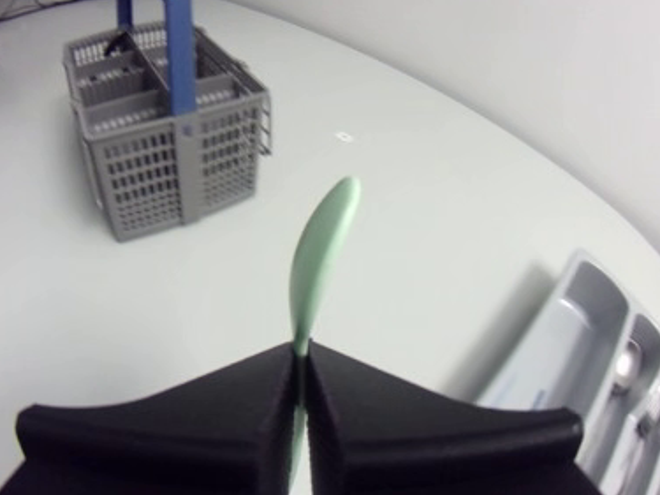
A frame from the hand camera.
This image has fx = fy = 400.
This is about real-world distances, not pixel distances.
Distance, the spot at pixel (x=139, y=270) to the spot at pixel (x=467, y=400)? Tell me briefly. I get 289 mm.
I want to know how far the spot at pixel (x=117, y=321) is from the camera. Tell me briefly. 277 mm or so.
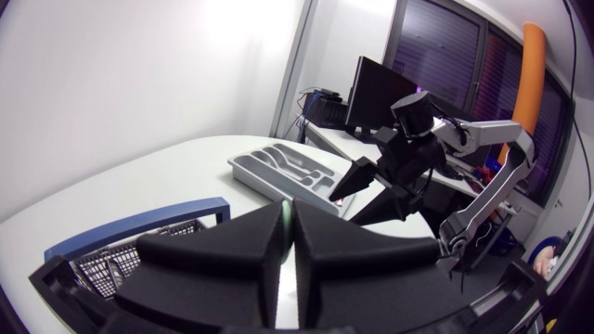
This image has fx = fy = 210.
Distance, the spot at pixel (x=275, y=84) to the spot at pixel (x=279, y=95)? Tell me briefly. I get 362 mm.
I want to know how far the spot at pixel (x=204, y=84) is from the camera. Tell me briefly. 776 mm or so.
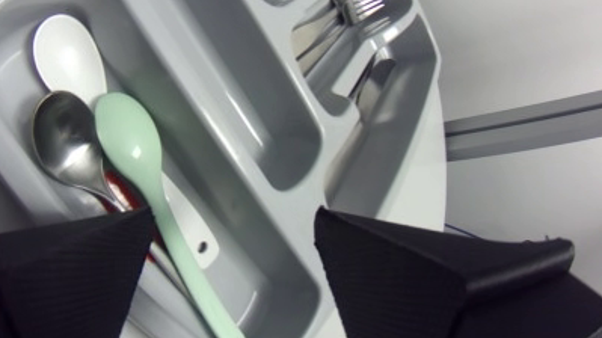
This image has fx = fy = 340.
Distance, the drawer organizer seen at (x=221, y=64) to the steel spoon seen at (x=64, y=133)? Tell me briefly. I get 83 mm.
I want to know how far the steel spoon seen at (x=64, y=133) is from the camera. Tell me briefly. 100 mm or so.
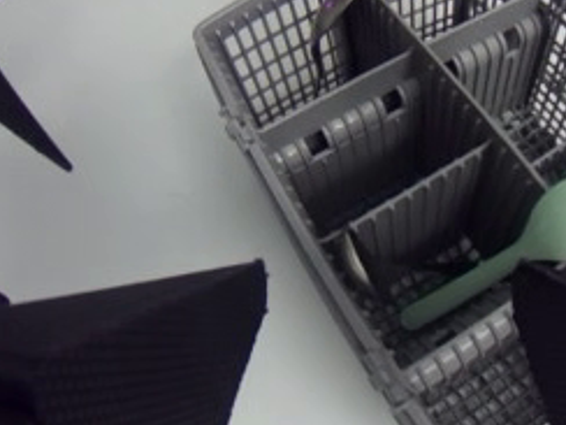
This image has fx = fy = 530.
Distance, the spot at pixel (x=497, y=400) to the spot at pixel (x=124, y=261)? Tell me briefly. I get 223 mm.
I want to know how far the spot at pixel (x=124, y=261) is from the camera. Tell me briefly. 314 mm or so.
